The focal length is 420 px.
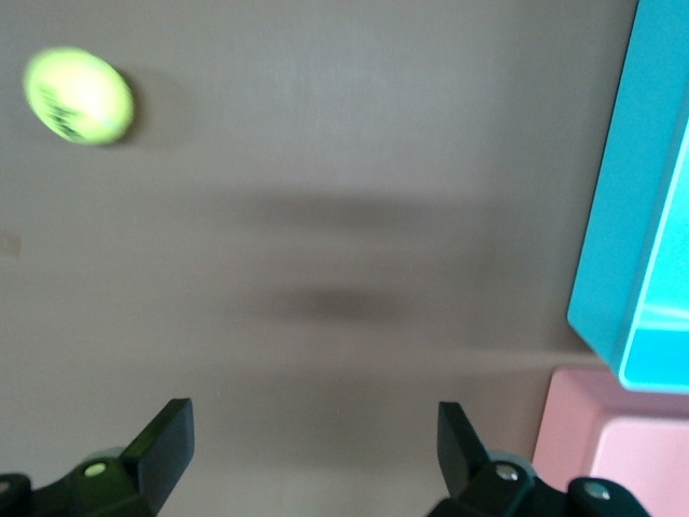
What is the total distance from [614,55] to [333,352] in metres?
0.37

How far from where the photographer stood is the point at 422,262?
1.318 ft

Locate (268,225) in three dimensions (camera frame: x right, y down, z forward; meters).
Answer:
(-0.074, -0.032, 0.390)

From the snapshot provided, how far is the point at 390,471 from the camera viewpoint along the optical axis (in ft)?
1.52

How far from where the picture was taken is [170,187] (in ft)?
1.25

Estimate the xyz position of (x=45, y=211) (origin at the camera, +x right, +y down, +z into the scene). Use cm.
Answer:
(-28.1, -4.5, 38.4)

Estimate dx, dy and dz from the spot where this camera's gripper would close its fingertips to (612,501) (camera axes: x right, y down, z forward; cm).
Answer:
(7.0, -0.6, -7.1)

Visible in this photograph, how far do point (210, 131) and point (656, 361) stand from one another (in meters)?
0.45

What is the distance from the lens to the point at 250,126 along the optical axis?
14.45 inches

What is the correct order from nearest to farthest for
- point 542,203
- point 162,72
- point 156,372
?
point 162,72 → point 542,203 → point 156,372

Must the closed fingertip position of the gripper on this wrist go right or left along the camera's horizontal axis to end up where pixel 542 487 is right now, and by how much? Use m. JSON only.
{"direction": "right", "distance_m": 0.061}

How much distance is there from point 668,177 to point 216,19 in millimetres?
367

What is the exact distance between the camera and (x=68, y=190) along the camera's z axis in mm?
379

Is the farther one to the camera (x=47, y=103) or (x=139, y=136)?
(x=139, y=136)

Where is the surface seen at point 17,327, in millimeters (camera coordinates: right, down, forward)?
(-330, 68, 413)

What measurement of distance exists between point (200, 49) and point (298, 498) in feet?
1.55

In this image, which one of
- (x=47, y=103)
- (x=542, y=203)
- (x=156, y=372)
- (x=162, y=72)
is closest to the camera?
(x=47, y=103)

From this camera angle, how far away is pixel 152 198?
382 millimetres

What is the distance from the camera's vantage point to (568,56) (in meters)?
0.36

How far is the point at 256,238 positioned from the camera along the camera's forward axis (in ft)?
1.29

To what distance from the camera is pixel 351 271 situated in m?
0.40

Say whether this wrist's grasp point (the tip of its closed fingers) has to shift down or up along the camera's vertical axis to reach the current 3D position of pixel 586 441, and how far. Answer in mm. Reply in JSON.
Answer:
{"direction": "down", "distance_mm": 100}

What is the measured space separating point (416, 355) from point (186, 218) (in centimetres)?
26.3

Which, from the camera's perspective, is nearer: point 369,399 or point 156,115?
point 156,115

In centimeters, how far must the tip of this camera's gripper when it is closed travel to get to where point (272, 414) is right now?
30.6

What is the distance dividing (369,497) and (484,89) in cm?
44.5

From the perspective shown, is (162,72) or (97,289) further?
(97,289)
